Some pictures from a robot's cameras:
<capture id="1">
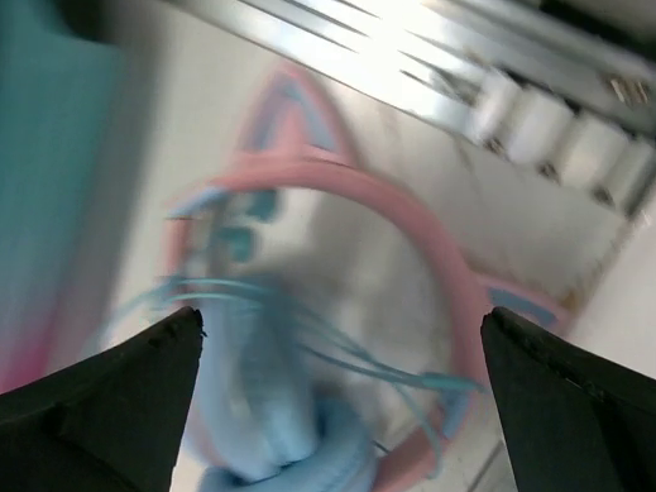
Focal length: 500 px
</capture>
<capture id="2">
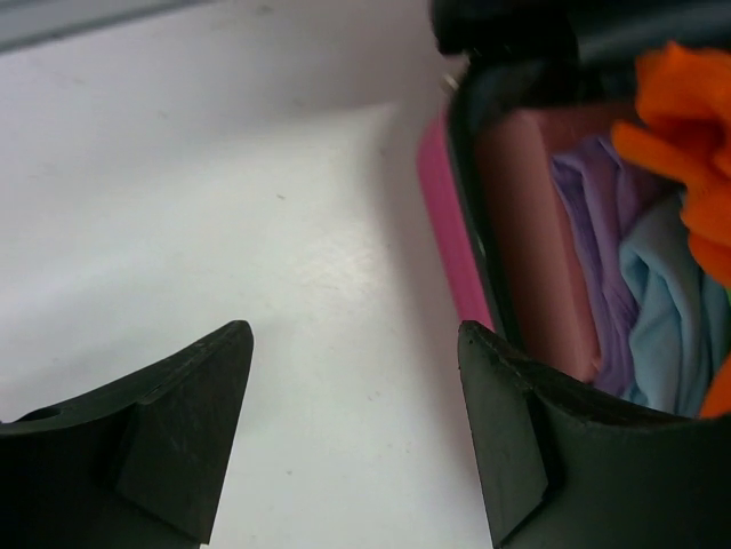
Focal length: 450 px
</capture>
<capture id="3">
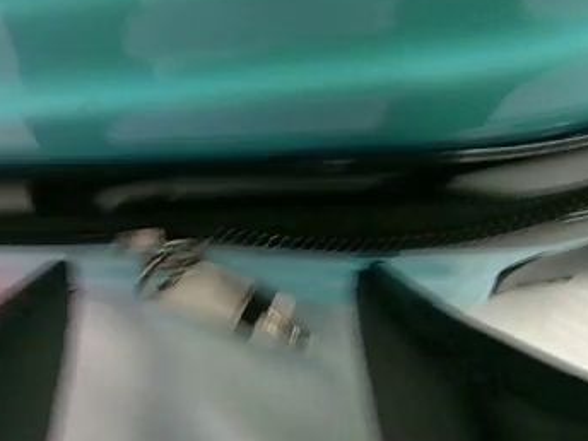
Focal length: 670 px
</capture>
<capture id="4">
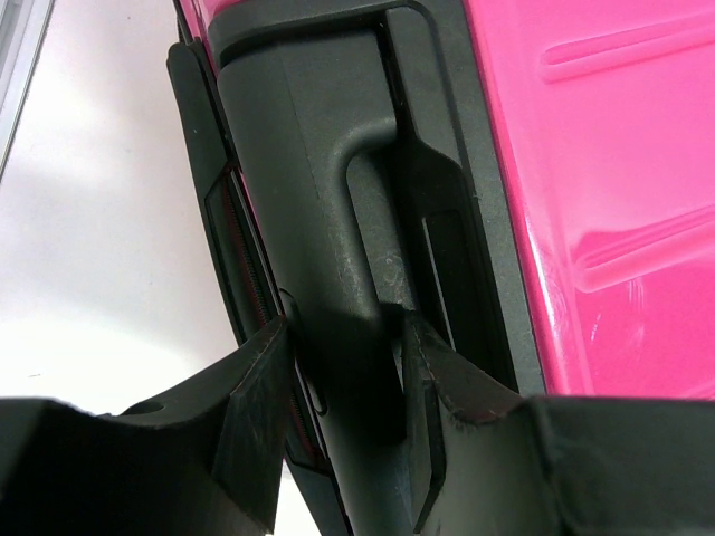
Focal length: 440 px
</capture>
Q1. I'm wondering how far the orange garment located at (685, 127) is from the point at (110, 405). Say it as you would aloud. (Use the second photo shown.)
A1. twenty-seven centimetres

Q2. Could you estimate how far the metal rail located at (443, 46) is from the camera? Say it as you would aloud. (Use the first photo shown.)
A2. twenty-two centimetres

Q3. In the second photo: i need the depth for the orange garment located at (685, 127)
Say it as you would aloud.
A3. twenty-two centimetres

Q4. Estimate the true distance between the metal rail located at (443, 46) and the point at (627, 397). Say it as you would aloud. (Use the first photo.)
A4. eighteen centimetres

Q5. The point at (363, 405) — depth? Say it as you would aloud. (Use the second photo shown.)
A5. thirty-seven centimetres

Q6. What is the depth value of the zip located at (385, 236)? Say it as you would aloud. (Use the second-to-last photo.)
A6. eleven centimetres

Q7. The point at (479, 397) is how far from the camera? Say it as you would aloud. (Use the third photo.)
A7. eight centimetres

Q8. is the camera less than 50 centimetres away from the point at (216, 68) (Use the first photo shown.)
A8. yes

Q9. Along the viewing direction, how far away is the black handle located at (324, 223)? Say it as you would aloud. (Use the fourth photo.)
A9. eleven centimetres

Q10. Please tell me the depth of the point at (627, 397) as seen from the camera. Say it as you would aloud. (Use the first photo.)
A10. eight centimetres

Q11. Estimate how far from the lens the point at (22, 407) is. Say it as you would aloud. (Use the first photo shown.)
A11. eight centimetres

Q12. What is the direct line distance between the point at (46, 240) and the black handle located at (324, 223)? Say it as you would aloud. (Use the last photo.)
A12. twenty-seven centimetres

